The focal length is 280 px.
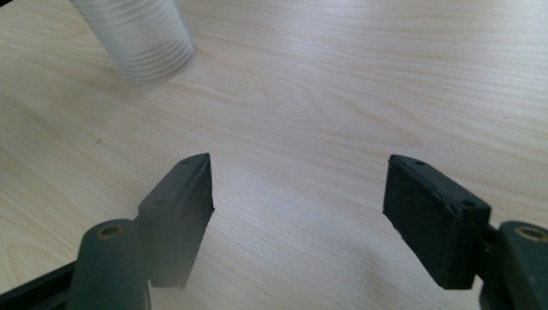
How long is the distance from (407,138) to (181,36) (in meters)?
0.195

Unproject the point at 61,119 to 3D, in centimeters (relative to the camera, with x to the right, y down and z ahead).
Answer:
(-18.0, -3.0, 23.6)

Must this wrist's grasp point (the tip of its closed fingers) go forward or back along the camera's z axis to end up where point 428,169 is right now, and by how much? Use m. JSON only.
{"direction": "back", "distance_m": 0.025}

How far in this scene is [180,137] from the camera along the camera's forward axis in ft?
0.653

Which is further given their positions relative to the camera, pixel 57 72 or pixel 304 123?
pixel 57 72

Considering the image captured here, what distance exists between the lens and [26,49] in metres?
0.327

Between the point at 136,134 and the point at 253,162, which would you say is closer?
the point at 253,162

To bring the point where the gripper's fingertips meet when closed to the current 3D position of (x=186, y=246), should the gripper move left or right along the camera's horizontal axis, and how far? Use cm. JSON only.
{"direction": "left", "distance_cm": 3.2}

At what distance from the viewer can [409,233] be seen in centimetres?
8.9

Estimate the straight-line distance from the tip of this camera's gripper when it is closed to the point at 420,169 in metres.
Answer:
0.045

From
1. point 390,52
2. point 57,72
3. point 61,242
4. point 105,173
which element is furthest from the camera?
point 57,72

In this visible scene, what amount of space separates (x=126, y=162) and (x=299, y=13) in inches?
8.02

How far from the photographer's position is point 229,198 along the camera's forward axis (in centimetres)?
16.3

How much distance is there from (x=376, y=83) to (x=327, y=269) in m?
0.131

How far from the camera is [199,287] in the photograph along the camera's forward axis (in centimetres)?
13.7

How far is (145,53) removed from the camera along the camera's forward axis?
22.3 centimetres

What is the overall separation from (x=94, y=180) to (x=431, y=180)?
0.653 feet

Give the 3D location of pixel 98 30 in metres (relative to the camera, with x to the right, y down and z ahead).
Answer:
(-0.133, -0.095, 0.212)

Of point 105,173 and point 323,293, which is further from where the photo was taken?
point 105,173

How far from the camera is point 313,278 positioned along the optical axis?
131mm

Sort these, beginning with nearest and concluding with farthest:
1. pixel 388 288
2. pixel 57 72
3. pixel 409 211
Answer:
pixel 409 211
pixel 388 288
pixel 57 72

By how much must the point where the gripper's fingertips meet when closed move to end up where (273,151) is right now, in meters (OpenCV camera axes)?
(-0.009, -0.008, 0.065)

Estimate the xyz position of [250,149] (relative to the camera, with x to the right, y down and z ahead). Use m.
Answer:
(-0.015, -0.004, 0.182)

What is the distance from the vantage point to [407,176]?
88mm

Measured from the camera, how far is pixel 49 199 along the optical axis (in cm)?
18.6

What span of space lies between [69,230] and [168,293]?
0.082 meters

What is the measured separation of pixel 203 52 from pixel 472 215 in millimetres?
247
